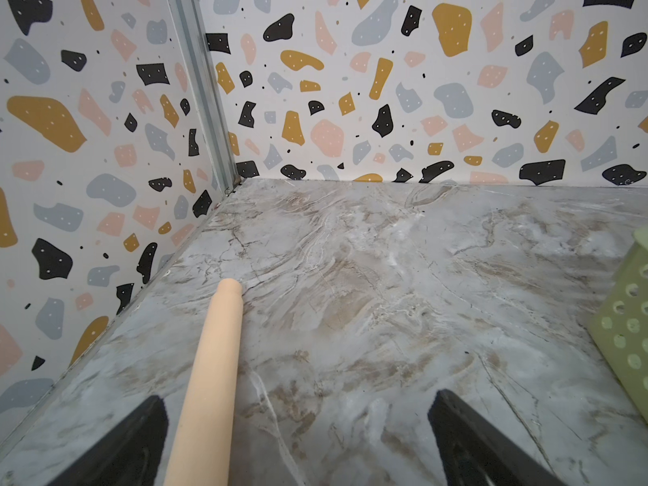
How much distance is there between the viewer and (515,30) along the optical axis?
0.376m

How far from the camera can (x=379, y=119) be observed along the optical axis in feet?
1.490

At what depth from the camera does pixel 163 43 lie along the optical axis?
0.379 metres

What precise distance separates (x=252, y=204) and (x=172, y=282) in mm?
176

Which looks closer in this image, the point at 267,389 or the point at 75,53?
the point at 267,389

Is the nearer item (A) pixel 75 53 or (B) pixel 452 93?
(A) pixel 75 53

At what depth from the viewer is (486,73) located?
0.403 m

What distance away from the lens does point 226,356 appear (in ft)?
0.649

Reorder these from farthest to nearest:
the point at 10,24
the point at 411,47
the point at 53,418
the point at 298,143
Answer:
the point at 298,143 → the point at 411,47 → the point at 10,24 → the point at 53,418

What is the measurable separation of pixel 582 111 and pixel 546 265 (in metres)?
0.249

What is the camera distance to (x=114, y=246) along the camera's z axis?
1.060 feet

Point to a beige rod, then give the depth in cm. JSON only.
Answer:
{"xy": [215, 357], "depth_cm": 19.3}

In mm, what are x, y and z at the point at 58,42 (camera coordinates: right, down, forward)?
(-263, -186, 252)

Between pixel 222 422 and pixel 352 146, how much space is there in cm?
42.9

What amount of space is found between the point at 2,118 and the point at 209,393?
11.16 inches

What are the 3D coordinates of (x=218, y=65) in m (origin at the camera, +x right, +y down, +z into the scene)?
(-0.177, -0.274, 0.446)

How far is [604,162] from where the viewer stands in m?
0.440

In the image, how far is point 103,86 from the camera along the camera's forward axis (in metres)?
0.298
